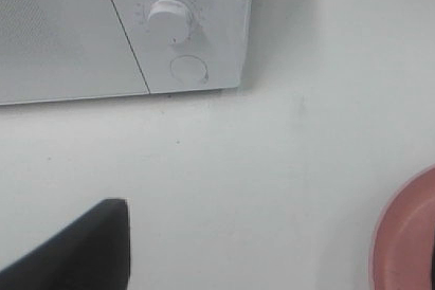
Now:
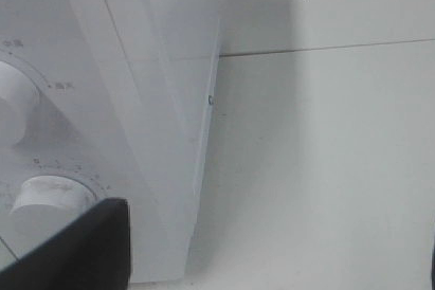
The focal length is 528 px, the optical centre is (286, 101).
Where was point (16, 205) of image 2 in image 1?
[150, 15]
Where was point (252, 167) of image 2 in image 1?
[281, 33]
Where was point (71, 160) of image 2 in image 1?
out of view
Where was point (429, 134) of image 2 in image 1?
[406, 12]
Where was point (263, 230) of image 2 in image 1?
[289, 67]
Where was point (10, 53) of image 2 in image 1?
out of view
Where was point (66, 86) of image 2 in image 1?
out of view
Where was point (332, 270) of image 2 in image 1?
[335, 87]
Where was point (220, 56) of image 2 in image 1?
out of view
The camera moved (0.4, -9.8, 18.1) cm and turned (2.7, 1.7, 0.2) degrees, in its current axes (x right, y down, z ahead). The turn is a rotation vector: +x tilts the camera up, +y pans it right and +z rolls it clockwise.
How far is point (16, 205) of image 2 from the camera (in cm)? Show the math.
In image 1: (150, 15)
Lens distortion: small
Corrected for the turn = (150, 15) rotated by (-2.7, -1.7, -0.2) degrees = (134, 40)
Disparity in y = 40 − 205 = -165 px
Pixels from centre = 40 − 101 = -61 px
Depth = (focal length × move down − pixels from centre × move ahead) / disparity = (528 × (-9.8) − (-61) × 18.1) / (-165) = (-5174.4 − (-1104.1)) / (-165) = -4070.3 / (-165) = 24.7 cm
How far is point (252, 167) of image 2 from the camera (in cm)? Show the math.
In image 1: (281, 33)
Lens distortion: small
Corrected for the turn = (281, 33) rotated by (-2.7, -1.7, -0.2) degrees = (265, 58)
Disparity in y = 58 − 167 = -109 px
Pixels from centre = 58 − 101 = -43 px
Depth = (focal length × move down − pixels from centre × move ahead) / disparity = (528 × (-9.8) − (-43) × 18.1) / (-109) = (-5174.4 − (-778.3)) / (-109) = -4396.1 / (-109) = 40.3 cm
